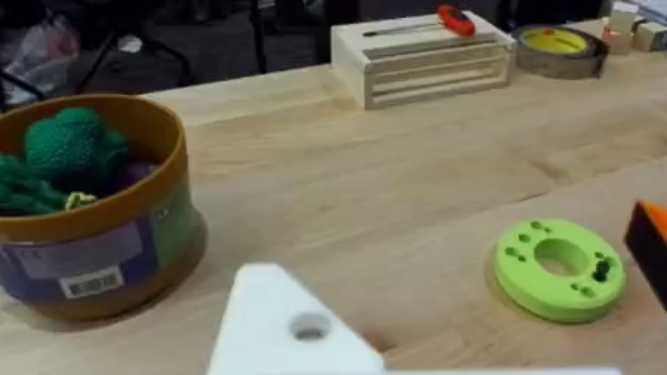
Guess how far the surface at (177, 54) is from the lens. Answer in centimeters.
Roughly 260.8cm from the viewpoint.
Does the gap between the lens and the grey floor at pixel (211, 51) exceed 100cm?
Yep
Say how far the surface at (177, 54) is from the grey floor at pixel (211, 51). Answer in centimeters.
It's about 26.8cm.
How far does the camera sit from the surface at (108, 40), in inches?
Roughly 97.6in from the viewpoint.
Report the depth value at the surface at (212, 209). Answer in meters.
It's 0.450m away.
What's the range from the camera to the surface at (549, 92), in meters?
I'd say 0.604m.
